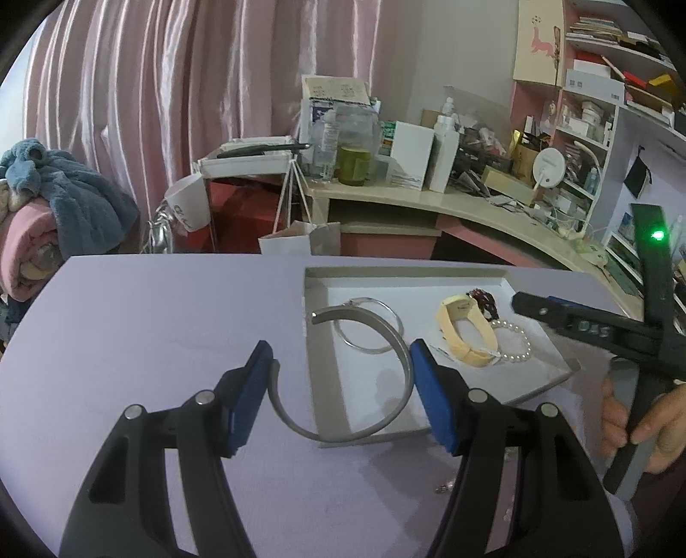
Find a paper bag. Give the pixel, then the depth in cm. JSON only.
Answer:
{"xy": [300, 241], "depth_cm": 55.7}

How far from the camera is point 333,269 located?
11.68 inches

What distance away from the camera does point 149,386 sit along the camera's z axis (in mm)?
172

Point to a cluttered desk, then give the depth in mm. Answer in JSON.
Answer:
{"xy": [429, 198], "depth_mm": 673}

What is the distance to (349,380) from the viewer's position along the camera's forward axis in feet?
0.69

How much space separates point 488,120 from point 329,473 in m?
1.24

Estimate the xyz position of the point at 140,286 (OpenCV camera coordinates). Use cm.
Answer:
(-26.0, 0.8, 26.7)

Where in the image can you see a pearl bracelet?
[521, 344]

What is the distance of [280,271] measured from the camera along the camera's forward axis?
323mm

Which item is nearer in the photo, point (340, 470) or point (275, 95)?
point (340, 470)

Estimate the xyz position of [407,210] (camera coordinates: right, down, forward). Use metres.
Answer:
(0.196, -0.206, 0.748)

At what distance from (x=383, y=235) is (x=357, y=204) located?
0.368 feet

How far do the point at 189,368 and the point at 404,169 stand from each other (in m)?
0.69

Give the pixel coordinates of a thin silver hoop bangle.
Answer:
[371,322]

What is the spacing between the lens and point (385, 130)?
64.3cm

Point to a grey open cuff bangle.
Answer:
[389,336]

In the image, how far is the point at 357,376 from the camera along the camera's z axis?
0.22 metres

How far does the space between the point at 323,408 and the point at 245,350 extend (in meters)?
0.09

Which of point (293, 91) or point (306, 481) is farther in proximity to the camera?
point (293, 91)

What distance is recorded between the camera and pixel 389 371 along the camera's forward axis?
0.22 metres

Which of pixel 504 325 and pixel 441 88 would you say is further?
pixel 441 88

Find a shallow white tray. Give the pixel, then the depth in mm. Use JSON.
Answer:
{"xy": [536, 378], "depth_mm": 218}

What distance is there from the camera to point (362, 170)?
0.63 m
